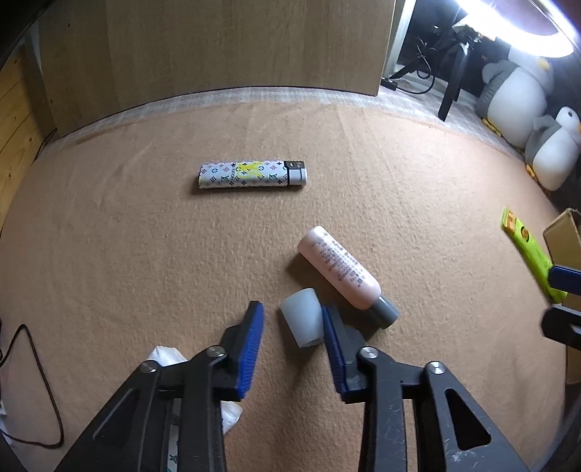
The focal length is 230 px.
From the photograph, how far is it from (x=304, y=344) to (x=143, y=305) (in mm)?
104

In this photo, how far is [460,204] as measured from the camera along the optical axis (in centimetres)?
17.9

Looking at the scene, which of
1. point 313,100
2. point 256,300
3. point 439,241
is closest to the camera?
point 256,300

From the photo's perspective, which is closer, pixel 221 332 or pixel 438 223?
pixel 221 332

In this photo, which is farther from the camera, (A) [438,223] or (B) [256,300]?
(A) [438,223]

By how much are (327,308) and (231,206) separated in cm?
9.7

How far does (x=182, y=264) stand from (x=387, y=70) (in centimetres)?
44.1

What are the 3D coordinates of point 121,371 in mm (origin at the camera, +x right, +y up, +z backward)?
(-110, -86, -97)

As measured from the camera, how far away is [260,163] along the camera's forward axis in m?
0.167

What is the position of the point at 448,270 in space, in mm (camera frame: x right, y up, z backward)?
(123, -25, -145)

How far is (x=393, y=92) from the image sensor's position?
0.956 feet

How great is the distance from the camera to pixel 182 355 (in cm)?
10.9

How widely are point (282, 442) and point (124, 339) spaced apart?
117 mm

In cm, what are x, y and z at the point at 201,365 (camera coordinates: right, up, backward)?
(-3.2, -4.5, -6.7)

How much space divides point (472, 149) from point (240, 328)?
36.4cm

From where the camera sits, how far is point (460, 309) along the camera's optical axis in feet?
0.428

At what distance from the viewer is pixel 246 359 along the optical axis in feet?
0.249

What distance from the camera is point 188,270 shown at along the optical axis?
0.135 meters

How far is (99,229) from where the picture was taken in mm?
144

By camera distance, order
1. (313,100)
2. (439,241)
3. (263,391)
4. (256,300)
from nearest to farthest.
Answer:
1. (263,391)
2. (256,300)
3. (439,241)
4. (313,100)

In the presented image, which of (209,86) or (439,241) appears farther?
(209,86)

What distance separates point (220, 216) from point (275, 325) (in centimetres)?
8.2

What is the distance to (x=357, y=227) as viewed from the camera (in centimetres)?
15.7
